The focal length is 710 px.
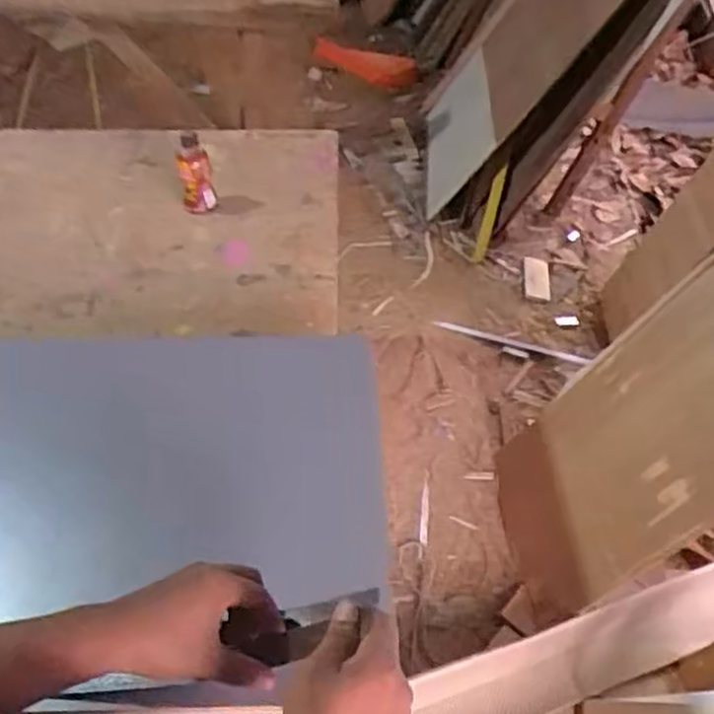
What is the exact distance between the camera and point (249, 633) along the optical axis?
0.629 metres

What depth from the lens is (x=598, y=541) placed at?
5.215ft

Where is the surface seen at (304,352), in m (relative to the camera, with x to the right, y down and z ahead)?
(-0.078, -0.007, 1.055)

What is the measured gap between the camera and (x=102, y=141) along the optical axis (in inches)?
63.84

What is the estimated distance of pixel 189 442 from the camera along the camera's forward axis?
3.752 ft

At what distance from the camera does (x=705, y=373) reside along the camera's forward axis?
59.88 inches

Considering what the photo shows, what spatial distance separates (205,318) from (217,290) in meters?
0.069

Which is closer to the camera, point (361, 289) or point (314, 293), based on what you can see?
point (314, 293)

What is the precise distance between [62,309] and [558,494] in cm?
123.9

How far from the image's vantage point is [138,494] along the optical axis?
1.156m

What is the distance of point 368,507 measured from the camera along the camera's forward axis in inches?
45.40

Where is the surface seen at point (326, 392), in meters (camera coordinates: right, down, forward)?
(-0.046, 0.053, 1.085)

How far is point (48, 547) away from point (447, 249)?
1.992m

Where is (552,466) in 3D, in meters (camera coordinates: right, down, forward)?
(0.512, 0.288, 1.871)

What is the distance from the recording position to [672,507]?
1.457 meters

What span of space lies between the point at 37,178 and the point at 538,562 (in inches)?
54.33

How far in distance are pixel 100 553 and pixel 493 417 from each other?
125.2cm

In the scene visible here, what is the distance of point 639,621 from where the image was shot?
1.571 m

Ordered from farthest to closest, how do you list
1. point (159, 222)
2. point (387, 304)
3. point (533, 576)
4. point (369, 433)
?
point (387, 304) > point (533, 576) > point (159, 222) > point (369, 433)

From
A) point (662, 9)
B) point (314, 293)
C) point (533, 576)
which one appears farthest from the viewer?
point (662, 9)

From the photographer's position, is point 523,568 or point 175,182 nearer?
point 175,182

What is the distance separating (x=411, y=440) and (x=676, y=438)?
0.756 meters

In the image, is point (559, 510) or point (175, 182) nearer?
point (175, 182)
